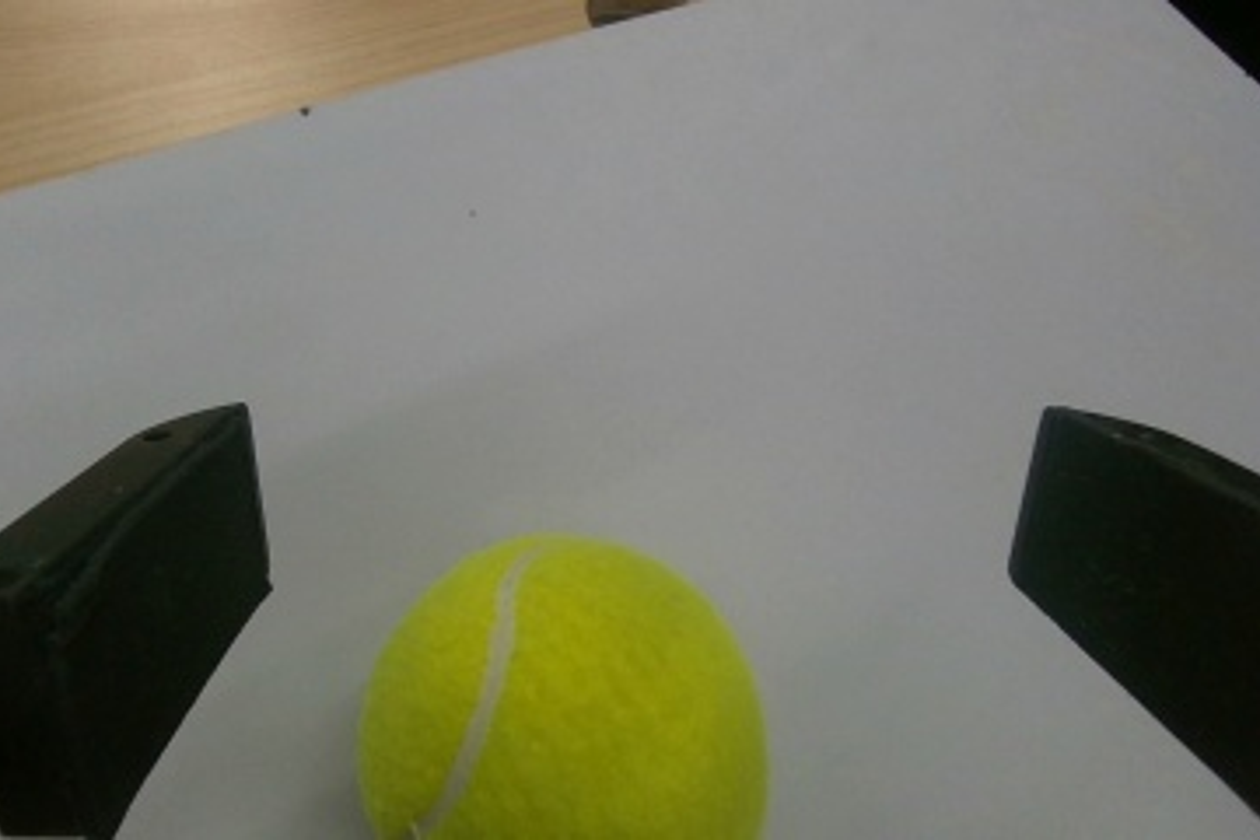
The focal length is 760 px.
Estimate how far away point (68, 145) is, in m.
0.203
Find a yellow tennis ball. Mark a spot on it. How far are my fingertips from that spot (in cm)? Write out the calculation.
Where the fingertips would meet: pixel (624, 434), depth ~ 11.2 cm
Yellow tennis ball: pixel (565, 694), depth ~ 10.0 cm
Ahead = object depth - fingertip depth = 10.0 - 11.2 = -1.2 cm
Right of the fingertips ~ -0.9 cm
Down from the fingertips ~ 3.4 cm
Total distance = sqrt(ahead**2 + right**2 + down**2) = sqrt((-1.2)**2 + (-0.9)**2 + 3.4**2) = 3.7 cm
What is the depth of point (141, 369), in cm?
17.5
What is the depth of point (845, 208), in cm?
24.6
